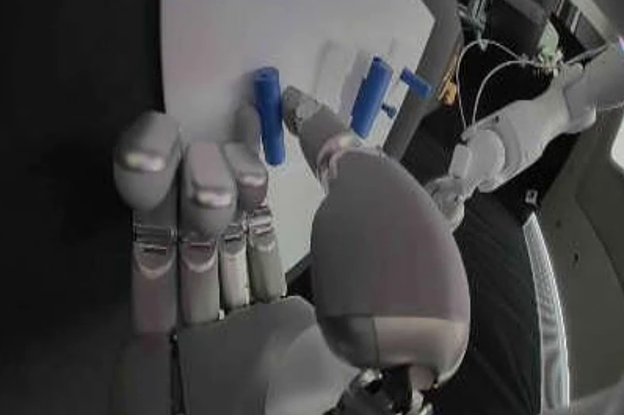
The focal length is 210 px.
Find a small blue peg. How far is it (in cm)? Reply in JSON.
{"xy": [267, 113], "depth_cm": 12.8}
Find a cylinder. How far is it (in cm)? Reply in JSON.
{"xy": [373, 91], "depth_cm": 16.5}
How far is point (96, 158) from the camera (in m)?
0.076
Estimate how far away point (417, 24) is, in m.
0.226
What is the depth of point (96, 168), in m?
0.078
